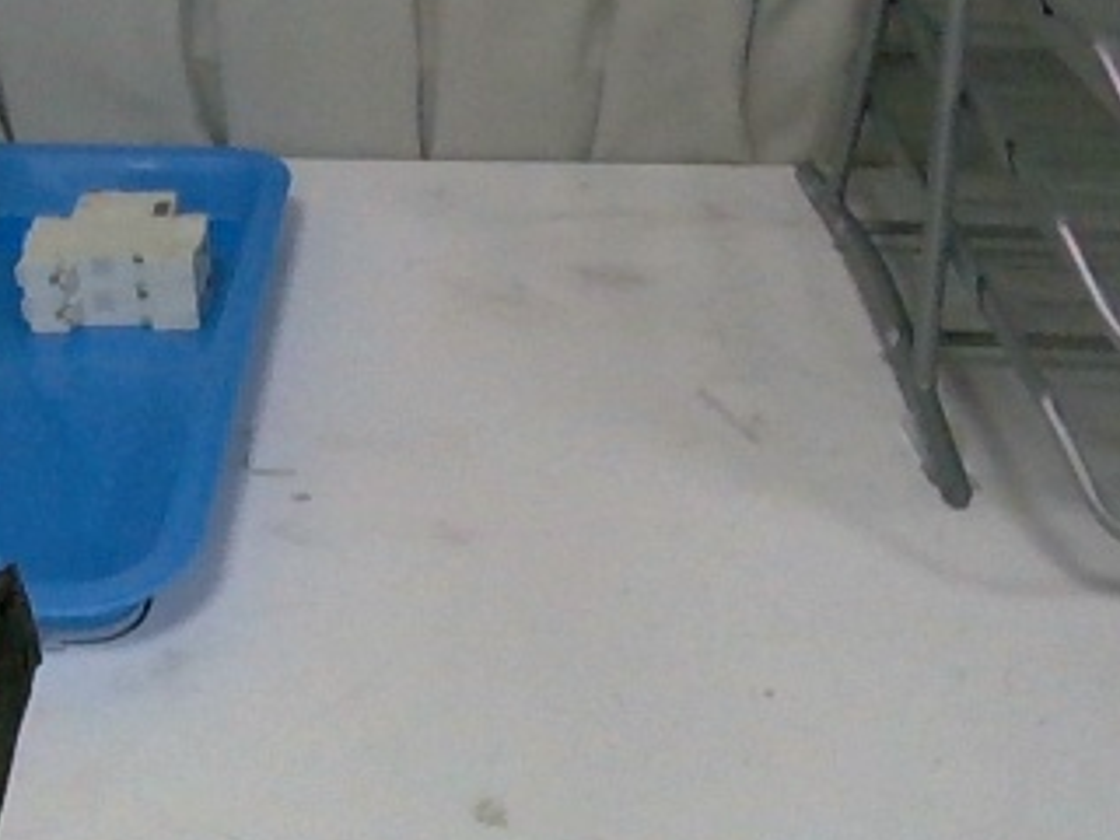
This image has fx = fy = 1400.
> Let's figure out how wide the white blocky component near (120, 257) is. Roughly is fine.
0.08 m
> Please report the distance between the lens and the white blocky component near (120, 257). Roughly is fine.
0.59 m
